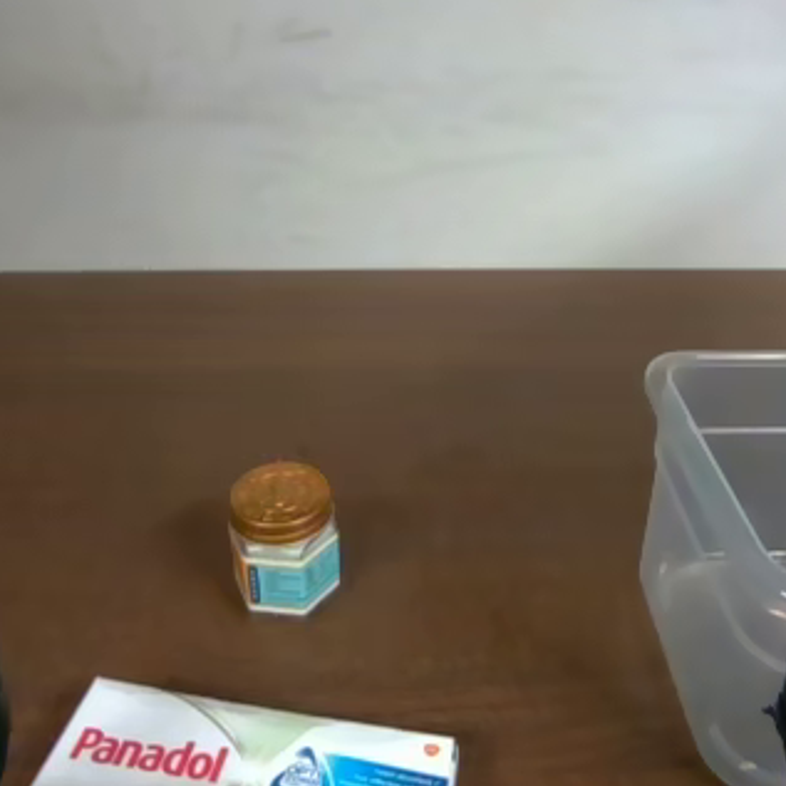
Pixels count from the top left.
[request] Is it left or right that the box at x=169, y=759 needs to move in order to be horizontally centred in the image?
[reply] Right
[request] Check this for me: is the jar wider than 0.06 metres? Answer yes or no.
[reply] No
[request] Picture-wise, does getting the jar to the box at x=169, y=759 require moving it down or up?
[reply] Down
